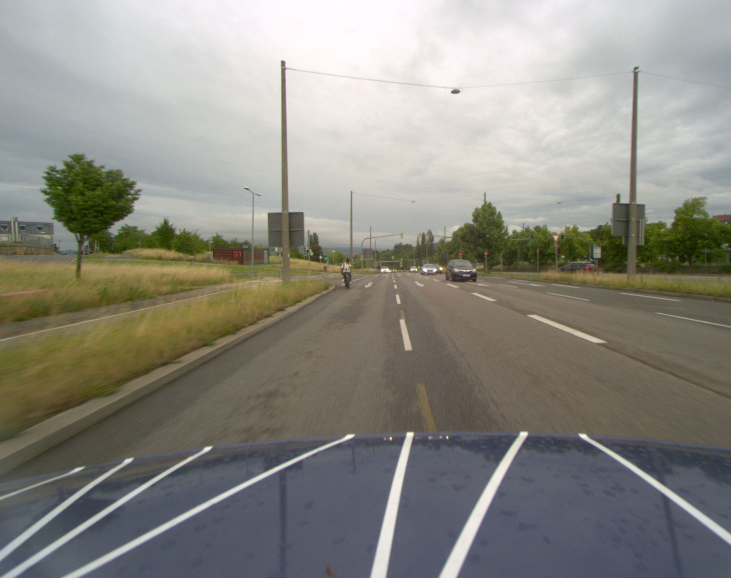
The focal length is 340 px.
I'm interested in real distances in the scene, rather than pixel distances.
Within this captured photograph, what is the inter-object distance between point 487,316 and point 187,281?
688 inches

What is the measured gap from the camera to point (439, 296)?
45.7 feet

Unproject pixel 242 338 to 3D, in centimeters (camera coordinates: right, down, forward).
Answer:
(-248, 100, 757)

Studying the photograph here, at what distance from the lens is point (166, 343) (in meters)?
6.61

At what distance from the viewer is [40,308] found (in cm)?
1118

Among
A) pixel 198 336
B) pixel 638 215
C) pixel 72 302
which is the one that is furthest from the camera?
pixel 638 215

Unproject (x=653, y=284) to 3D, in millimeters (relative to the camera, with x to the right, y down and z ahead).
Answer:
(14550, -169, 15109)

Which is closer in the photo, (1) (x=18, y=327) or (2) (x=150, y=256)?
(1) (x=18, y=327)

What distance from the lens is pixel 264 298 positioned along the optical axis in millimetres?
11780

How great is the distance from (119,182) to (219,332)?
14.3 m

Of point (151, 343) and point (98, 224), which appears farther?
point (98, 224)

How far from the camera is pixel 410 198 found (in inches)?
1803

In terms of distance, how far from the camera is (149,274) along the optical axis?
20.6 metres

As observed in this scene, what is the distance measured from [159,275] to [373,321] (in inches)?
649

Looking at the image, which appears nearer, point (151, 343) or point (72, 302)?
point (151, 343)

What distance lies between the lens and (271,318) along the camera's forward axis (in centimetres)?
946

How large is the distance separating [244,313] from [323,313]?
2813mm

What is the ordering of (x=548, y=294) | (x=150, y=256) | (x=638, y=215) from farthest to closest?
(x=150, y=256), (x=638, y=215), (x=548, y=294)

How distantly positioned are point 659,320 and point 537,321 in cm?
317

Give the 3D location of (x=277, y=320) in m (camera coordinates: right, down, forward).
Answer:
(-2.28, 0.81, 9.62)

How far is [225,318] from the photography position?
326 inches

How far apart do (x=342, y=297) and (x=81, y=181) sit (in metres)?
12.6

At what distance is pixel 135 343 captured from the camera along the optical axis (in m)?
6.40
